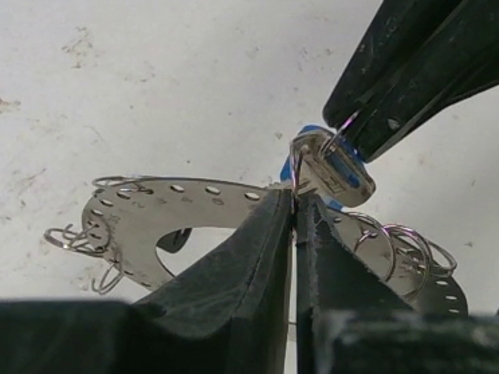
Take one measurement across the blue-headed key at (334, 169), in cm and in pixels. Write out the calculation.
Actual size: about 2.5 cm
Edges: (290, 149), (375, 188)
Size in the image = sqrt((375 - 290)^2 + (188 - 149)^2) = 94 px
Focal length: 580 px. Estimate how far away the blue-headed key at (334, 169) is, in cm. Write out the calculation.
Distance = focal length * actual size / size in the image = 580 * 2.5 / 94 = 15.4 cm
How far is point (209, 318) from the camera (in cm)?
7.1
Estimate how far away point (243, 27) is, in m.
0.47
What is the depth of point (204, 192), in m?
0.18
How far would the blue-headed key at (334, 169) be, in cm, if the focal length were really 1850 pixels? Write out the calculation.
Distance = focal length * actual size / size in the image = 1850 * 2.5 / 94 = 49.2 cm
